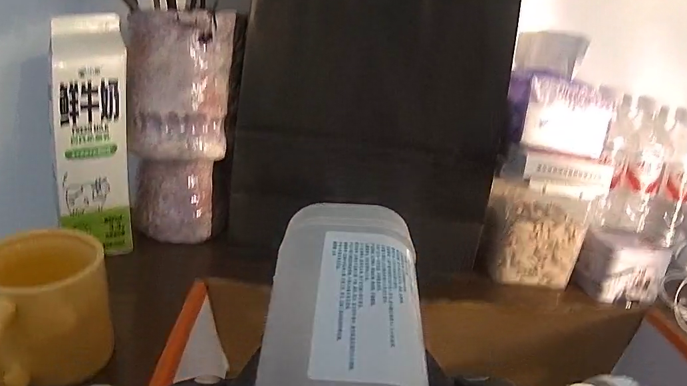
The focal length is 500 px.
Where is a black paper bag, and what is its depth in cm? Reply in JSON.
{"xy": [377, 66], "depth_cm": 44.0}
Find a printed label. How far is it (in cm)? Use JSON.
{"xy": [366, 327], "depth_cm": 10.9}
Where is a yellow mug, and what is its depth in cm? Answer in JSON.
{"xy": [44, 327], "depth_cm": 25.5}
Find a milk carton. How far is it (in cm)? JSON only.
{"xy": [88, 114], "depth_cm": 39.8}
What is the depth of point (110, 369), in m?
0.305
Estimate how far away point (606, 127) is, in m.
0.432
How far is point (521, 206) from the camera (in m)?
0.478
